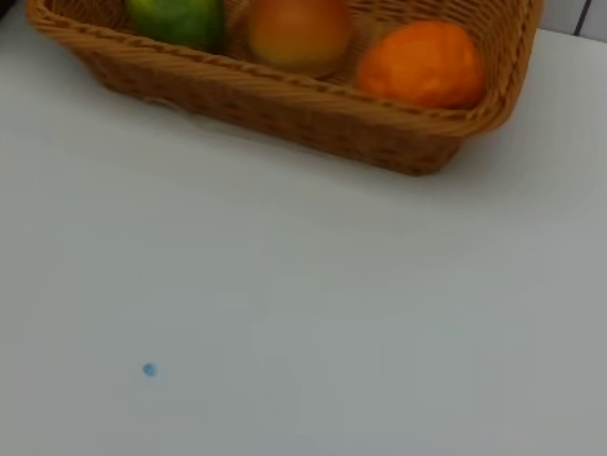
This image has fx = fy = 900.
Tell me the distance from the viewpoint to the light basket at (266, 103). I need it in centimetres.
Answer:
It's about 51.5 cm away.
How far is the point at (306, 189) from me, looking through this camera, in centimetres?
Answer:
Depth: 52.4 cm.
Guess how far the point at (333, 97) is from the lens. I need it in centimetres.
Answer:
Looks like 48.8 cm.
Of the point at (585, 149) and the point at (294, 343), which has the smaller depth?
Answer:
That's the point at (294, 343).
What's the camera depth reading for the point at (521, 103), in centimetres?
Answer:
59.4 cm from the camera.
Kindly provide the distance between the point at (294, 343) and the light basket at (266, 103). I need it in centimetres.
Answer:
~14.4 cm
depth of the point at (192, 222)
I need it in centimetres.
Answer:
It's roughly 49.9 cm from the lens.
